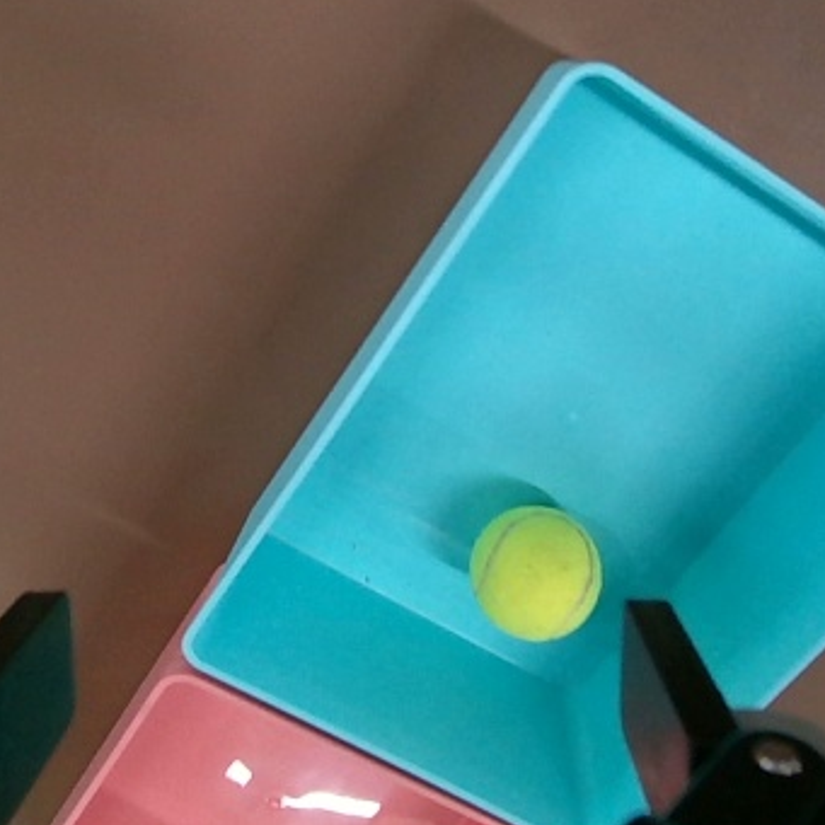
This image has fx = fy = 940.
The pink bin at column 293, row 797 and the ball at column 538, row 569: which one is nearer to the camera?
ball

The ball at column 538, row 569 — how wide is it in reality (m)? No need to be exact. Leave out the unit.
0.06

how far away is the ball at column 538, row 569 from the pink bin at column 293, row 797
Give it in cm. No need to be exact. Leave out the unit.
27

